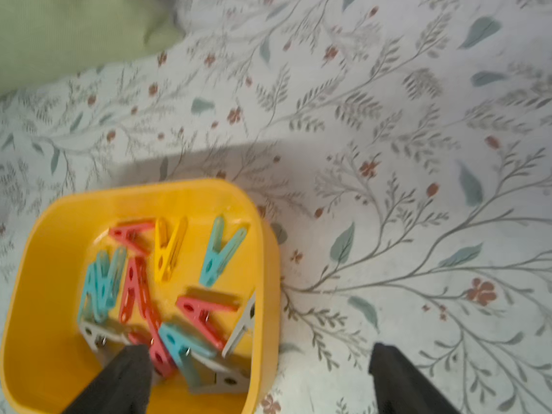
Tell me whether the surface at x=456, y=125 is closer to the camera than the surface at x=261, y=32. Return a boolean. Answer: true
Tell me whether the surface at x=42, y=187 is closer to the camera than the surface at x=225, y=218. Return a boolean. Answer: false
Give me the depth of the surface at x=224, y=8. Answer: 14.4 in
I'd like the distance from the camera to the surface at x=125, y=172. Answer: 14.4 in
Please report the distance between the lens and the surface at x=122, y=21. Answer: 13.5 in
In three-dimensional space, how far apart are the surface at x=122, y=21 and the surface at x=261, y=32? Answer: 6.3 in
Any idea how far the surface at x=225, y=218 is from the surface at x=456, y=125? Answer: 7.9 in
